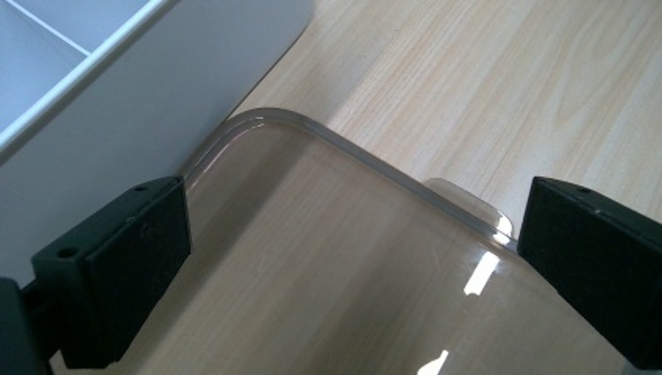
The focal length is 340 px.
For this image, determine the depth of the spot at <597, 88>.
17.8 cm
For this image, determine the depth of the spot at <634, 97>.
17.6 cm
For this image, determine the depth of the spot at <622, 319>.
6.5 cm
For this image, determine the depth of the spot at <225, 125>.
16.6 cm
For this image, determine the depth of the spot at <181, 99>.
13.0 cm
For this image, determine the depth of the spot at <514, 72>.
18.1 cm
